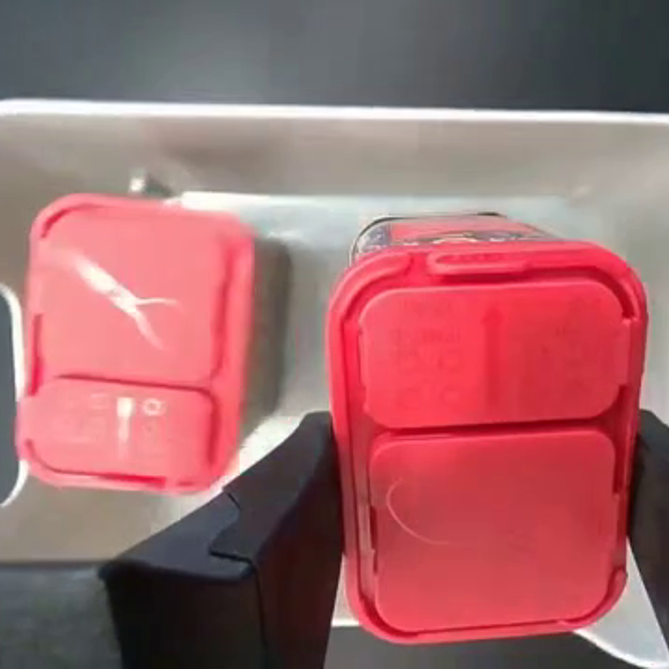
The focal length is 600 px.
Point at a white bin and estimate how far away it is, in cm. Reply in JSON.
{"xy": [344, 151], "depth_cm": 16.4}
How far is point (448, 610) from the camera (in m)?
0.10
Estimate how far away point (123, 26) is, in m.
0.21
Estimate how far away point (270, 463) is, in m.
0.08
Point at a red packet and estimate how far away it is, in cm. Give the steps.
Position in the image: (487, 437)
Opposite edges: (335, 430), (636, 430)
Size in the image = 636 - 335 = 301 px
Real size ≈ 4.6 cm
Distance = focal length * real size / size in the image = 600 * 4.6 / 301 = 9.2 cm
